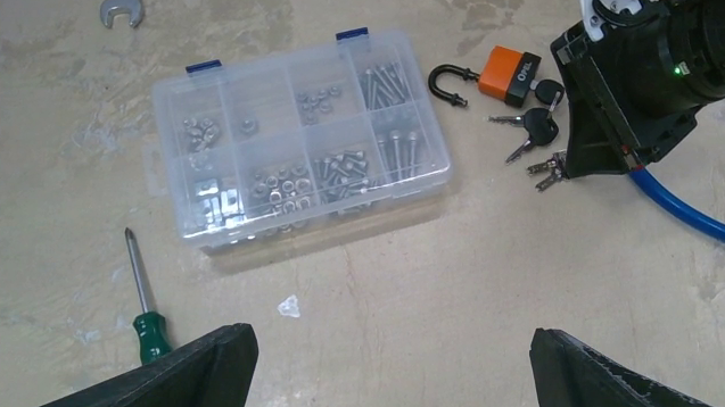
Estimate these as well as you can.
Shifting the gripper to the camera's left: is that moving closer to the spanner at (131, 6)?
Yes.
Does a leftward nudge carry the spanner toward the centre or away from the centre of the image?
Away from the centre.
